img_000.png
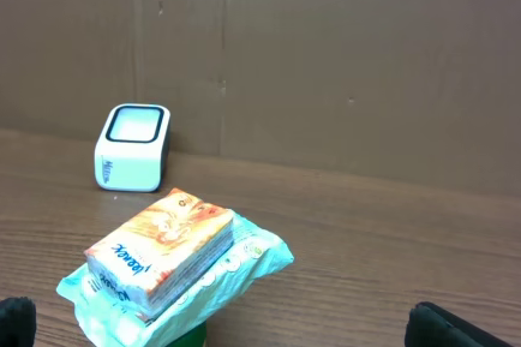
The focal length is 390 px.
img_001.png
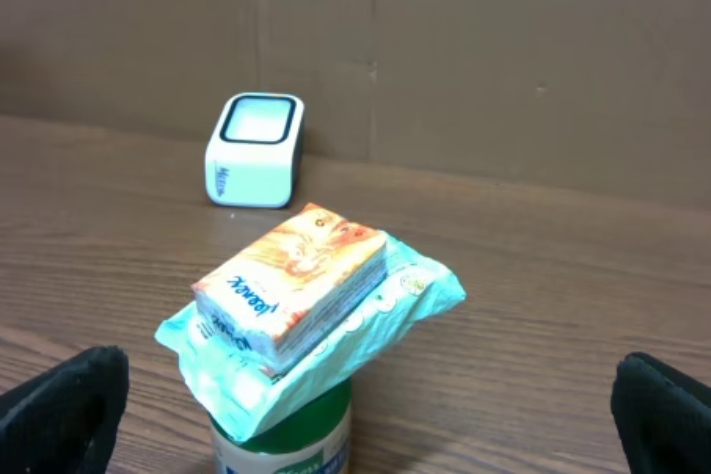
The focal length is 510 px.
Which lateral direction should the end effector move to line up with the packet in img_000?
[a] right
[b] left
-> [b]
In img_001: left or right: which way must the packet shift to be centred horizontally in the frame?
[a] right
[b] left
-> [a]
